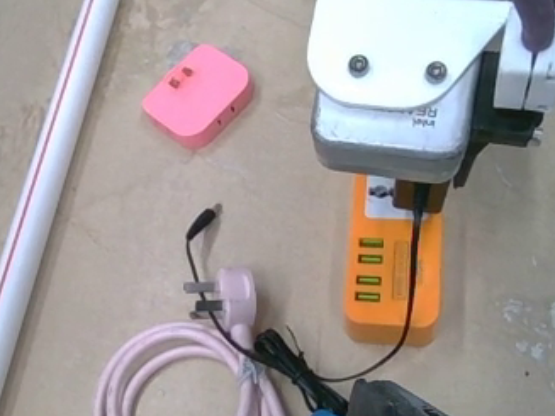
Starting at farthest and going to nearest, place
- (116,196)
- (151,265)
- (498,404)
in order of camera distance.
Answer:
(116,196), (151,265), (498,404)

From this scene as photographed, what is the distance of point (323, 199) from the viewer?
457mm

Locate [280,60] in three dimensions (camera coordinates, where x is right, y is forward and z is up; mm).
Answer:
(0, 514, 100)

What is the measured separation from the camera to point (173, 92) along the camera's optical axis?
19.41 inches

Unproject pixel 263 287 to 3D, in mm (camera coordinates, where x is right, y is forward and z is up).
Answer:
(-9, 434, -48)

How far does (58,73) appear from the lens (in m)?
0.542

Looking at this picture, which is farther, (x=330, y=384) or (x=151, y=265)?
(x=151, y=265)

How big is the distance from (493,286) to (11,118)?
1.158 feet

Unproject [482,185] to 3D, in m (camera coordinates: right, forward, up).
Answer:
(0.118, 0.445, 0.012)

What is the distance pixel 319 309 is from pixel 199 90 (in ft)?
0.558

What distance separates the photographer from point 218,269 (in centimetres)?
44.4

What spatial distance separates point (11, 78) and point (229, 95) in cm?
18.5

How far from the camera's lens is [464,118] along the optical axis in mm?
196

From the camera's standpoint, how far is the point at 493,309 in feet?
1.341

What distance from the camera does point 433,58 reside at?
0.197 metres

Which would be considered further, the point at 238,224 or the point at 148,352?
the point at 238,224

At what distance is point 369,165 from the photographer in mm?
210

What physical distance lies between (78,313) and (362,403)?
0.335 m

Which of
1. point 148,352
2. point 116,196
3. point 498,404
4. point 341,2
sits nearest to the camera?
point 341,2

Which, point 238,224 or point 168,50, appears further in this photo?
point 168,50

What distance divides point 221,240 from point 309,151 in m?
0.081

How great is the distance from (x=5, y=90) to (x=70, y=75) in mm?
74

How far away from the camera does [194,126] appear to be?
47.8 centimetres
